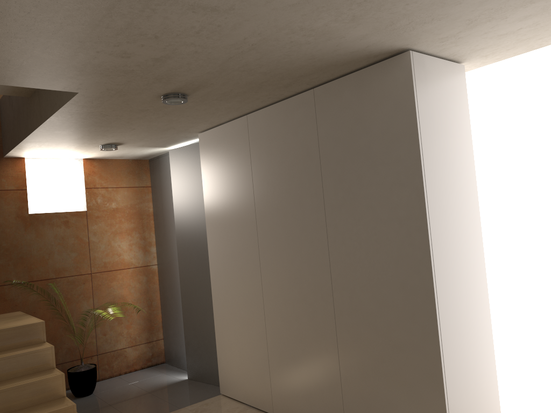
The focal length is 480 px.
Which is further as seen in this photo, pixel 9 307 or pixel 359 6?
pixel 9 307

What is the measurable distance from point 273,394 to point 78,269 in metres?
2.75

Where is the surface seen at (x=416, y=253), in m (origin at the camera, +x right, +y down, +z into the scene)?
(0.82, 0.27, 2.76)

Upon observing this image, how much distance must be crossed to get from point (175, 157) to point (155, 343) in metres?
2.33

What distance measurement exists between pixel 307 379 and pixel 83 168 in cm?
355

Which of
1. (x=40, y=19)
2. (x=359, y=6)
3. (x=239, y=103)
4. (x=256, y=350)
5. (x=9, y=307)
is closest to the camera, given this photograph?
(x=40, y=19)

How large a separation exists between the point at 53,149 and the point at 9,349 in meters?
1.94

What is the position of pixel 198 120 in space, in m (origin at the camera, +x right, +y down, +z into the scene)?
(-0.66, -0.74, 4.07)

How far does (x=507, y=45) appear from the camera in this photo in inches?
112

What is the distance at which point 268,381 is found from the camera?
12.8 ft

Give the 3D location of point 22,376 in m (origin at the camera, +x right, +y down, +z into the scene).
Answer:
(-2.00, 1.34, 3.78)

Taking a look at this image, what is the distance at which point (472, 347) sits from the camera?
2889 mm

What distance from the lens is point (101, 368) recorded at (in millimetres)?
5385

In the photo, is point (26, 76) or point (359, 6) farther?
point (26, 76)

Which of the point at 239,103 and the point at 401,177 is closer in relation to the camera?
the point at 401,177

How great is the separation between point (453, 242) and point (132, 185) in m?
4.09

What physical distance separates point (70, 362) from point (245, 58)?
13.5 feet

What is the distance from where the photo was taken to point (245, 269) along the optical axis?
4.09 metres

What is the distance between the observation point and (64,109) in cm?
337

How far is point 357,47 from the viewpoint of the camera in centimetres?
265

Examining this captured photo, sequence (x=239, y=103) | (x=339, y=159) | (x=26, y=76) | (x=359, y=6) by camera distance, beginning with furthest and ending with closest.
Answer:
(x=239, y=103) → (x=339, y=159) → (x=26, y=76) → (x=359, y=6)

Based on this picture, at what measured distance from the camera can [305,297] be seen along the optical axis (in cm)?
351

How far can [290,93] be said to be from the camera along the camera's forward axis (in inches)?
137
